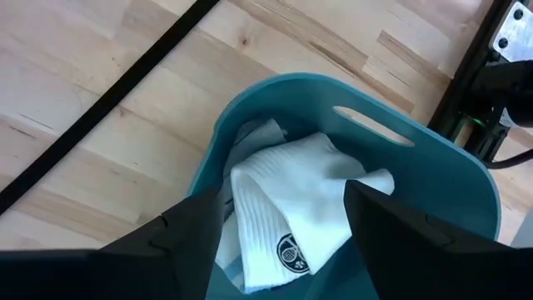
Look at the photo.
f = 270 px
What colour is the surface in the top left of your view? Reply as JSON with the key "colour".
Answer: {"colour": "light brown"}
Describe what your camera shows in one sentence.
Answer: Your dark gripper reaches over a teal bin holding white and greyish fabric items, including one with a round black logo, on a light wooden surface.
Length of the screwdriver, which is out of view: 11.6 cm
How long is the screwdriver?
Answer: 11.6 cm
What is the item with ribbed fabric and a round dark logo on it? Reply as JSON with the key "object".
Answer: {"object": "sock"}
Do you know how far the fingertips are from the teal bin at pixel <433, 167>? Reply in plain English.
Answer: 13.1 cm from the fingertips.
